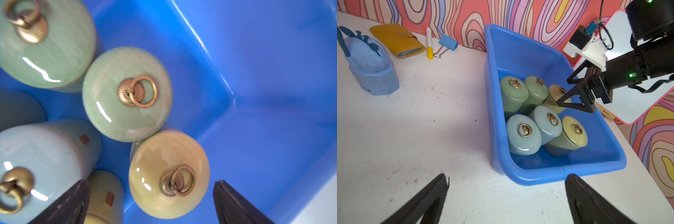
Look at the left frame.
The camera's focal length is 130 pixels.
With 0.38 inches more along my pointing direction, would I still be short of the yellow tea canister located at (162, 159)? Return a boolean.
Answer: True
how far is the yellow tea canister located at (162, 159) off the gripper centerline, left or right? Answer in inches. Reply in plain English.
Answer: 0.2 inches right, more or less.
